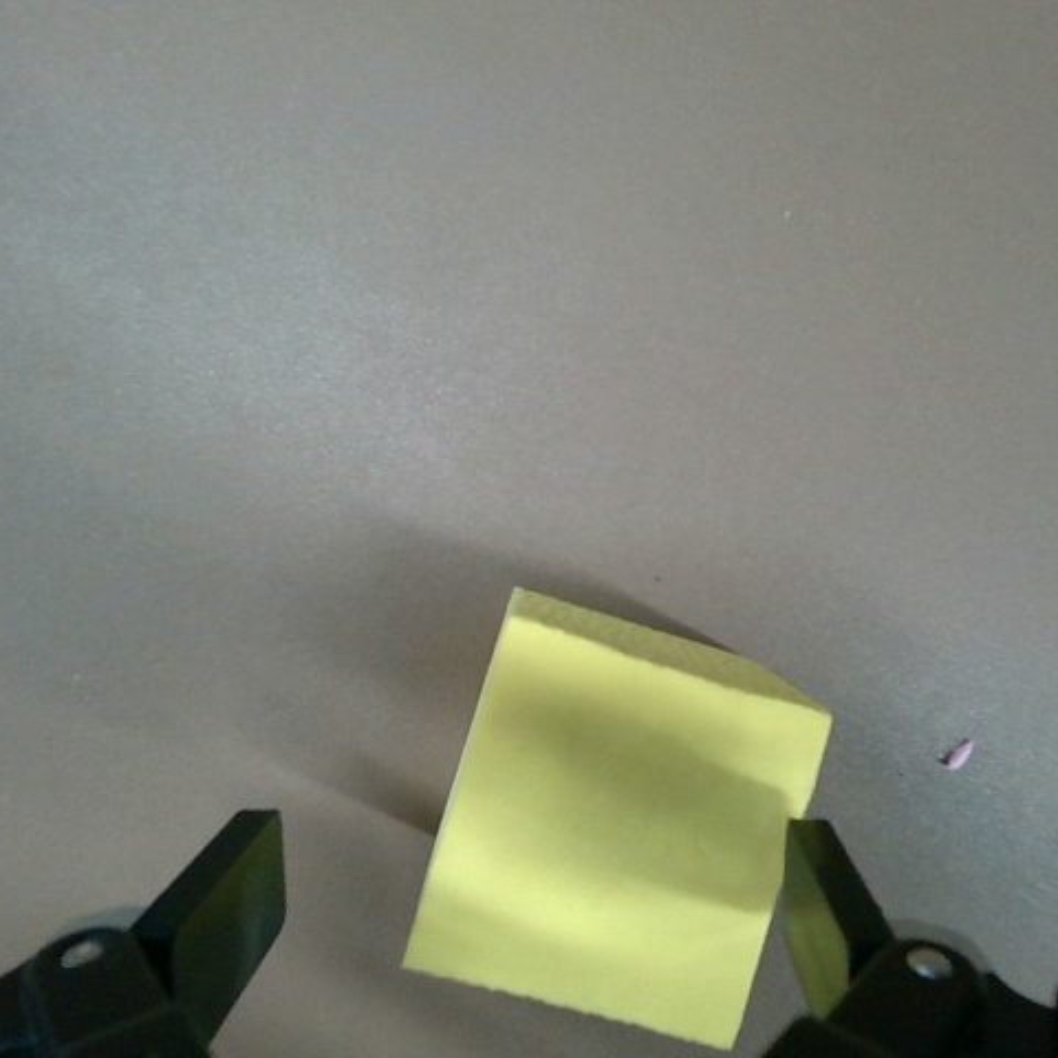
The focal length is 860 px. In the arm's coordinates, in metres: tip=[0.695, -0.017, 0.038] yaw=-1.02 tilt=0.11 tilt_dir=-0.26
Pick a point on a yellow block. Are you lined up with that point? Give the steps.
Yellow block: at (622, 849)
Going straight down, the gripper lands at: (535, 861)
Offset right in the picture ≈ 0.015 m
Offset up in the picture ≈ 0.009 m
Picture right, in the arm's axes = (cos(yaw), sin(yaw)) = (cos(-1.02), sin(-1.02)) = (0.523, -0.852)
Picture up, in the arm's axes = (-sin(yaw), cos(yaw)) = (0.852, 0.523)
Move = offset right × picture right + offset up × picture up = 0.015 × (0.523, -0.852) + 0.009 × (0.852, 0.523) = (0.016, -0.008) m
New position = tip + move = (0.695, -0.017) + (0.016, -0.008) = (0.711, -0.025) m
Length of the move = √(0.016² + (-0.008)²) = 0.018 m
Lined up (within 0.02 m)? 0.018 < 0.02, so yes
